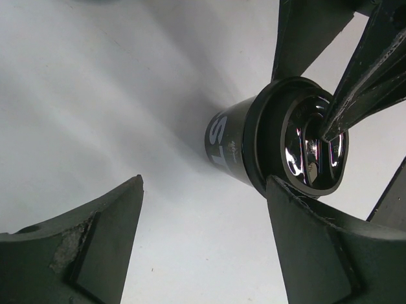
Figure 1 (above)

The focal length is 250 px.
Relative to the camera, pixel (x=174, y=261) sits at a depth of 24.0 centimetres.
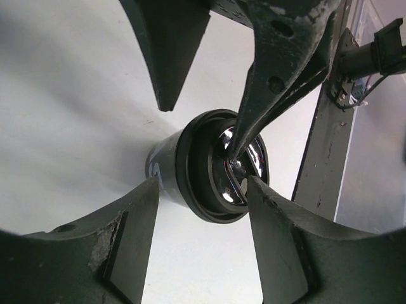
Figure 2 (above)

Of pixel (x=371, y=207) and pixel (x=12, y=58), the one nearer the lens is pixel (x=12, y=58).
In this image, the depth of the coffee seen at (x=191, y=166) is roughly 17.8 centimetres.
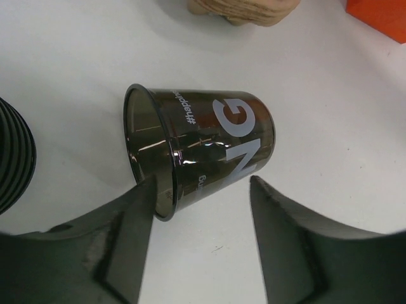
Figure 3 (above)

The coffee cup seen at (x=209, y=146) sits 13.3 centimetres from the camera.
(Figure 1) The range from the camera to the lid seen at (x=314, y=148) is 16.4 centimetres.
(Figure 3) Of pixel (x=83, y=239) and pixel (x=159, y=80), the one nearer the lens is pixel (x=83, y=239).
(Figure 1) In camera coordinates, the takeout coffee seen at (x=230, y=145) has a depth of 18.2 centimetres.
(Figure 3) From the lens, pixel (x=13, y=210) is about 16.8 centimetres away.
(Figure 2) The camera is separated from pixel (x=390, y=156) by 64.8 centimetres.
